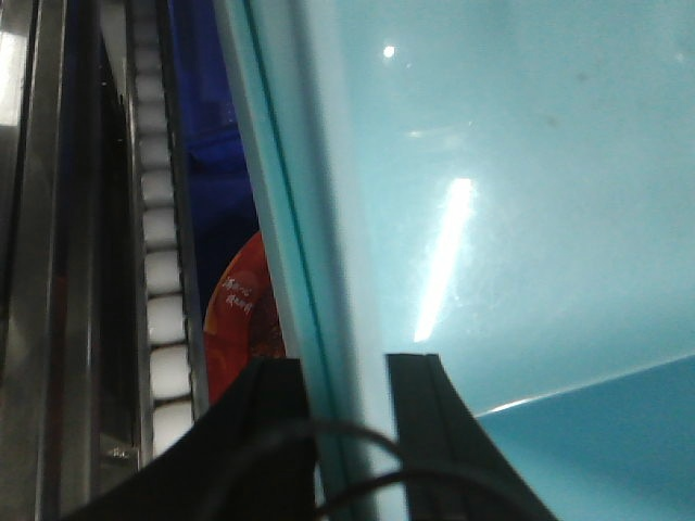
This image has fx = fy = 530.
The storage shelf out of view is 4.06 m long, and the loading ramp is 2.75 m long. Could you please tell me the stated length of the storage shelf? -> 4.06 m
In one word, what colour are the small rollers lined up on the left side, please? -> White
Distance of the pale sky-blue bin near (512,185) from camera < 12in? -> Yep.
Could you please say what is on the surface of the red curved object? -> Printed writing
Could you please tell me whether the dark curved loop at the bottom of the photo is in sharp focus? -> No, it is blurry
